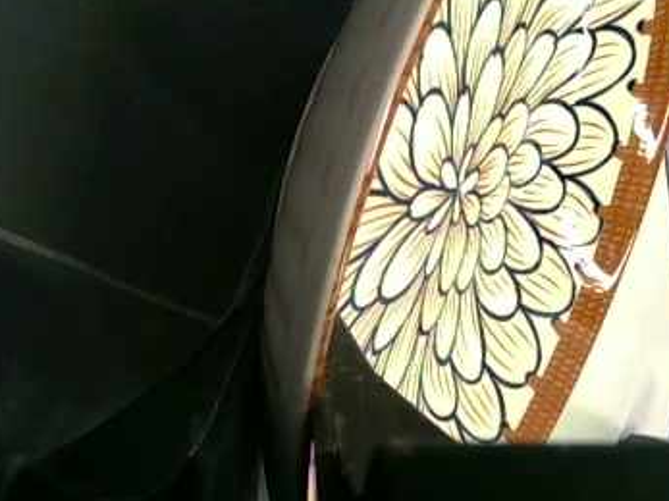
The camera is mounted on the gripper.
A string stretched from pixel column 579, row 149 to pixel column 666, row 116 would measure 3.0 cm.
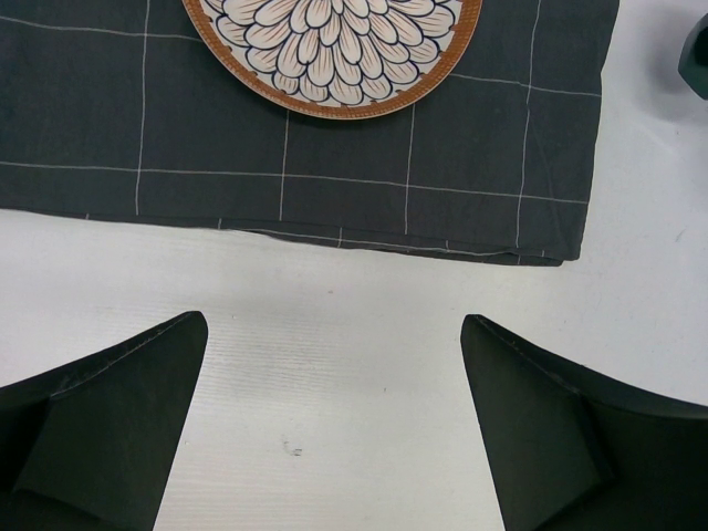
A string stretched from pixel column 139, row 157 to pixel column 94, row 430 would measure 24.8 cm.
